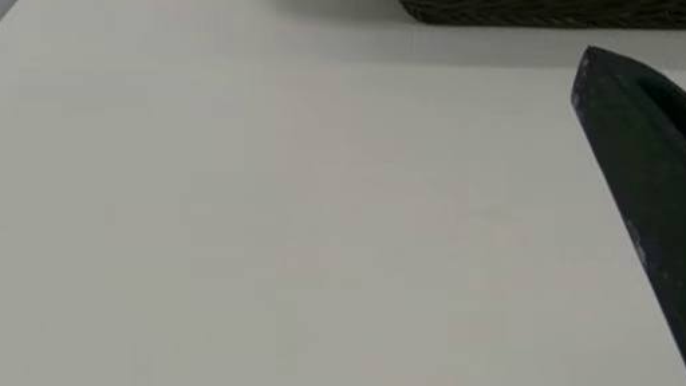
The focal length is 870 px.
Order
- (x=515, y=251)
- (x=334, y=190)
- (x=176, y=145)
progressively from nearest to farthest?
(x=515, y=251) → (x=334, y=190) → (x=176, y=145)

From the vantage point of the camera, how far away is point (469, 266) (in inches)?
13.55

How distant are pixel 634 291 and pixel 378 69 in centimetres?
18.9

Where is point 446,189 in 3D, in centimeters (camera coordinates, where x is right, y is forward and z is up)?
(4.2, 38.4, 0.2)

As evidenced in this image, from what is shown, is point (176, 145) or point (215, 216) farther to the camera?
point (176, 145)

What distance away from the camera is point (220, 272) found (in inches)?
13.20

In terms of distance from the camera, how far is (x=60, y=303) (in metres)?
0.318

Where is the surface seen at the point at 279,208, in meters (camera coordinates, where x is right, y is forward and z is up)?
(-0.028, 0.370, -0.006)

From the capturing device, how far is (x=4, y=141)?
1.327 ft

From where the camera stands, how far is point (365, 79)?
460 millimetres

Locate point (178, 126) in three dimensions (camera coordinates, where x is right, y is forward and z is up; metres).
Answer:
(-0.081, 0.420, 0.032)

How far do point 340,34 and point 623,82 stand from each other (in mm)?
400

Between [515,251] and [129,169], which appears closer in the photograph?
[515,251]

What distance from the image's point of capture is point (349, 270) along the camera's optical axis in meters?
0.340

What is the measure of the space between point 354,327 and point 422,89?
0.174 meters

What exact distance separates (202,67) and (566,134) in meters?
0.189

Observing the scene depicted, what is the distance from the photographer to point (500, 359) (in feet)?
1.004

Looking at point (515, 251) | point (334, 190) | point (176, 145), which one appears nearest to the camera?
point (515, 251)

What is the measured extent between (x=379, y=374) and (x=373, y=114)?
0.165 meters

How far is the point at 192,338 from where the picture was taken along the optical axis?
30.8 cm

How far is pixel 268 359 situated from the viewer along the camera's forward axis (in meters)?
0.302

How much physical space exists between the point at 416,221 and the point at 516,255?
41 mm
